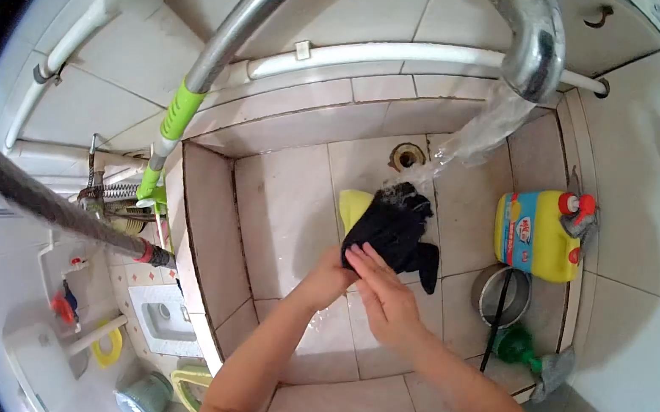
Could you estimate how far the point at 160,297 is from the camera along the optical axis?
1032 millimetres

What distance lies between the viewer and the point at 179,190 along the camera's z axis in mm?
341

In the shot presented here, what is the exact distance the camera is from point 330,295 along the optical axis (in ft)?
1.002

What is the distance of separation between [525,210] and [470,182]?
0.143 meters

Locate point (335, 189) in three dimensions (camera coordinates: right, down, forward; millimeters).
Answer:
(11, -31, 503)

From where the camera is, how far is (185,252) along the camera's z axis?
0.340 m

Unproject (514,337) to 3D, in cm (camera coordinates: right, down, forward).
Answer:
(38.6, 27.5, 39.5)

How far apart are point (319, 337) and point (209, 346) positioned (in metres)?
0.469

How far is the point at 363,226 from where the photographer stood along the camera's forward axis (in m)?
0.336

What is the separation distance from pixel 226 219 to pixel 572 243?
1.939ft

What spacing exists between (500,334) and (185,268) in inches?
23.92

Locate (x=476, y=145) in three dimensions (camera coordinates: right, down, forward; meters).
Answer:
(0.304, -0.135, 0.476)

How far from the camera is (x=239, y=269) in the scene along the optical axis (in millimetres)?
488

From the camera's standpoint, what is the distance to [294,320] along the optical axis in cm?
29.0

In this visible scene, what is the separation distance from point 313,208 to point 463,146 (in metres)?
0.334

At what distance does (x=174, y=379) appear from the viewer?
37.43 inches

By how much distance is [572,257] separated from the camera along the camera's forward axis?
0.249 metres
